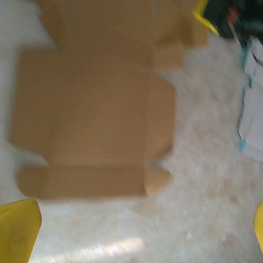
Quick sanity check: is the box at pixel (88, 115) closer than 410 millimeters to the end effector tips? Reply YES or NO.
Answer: YES
